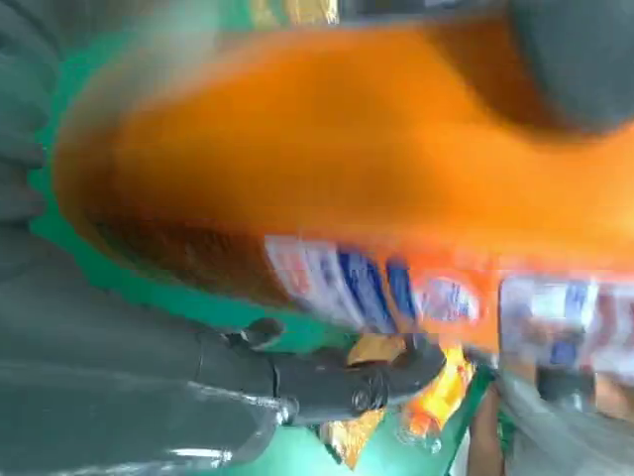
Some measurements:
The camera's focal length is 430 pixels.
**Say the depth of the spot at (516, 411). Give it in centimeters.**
78.2

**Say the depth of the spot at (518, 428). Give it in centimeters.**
79.6

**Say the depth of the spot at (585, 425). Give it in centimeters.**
70.9

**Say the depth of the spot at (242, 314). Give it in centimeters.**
32.4

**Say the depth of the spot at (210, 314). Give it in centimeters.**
30.1

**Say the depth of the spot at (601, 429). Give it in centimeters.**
69.8

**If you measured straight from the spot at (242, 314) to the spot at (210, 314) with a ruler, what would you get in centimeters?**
3.0

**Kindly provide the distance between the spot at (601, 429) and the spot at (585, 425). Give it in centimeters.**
2.4

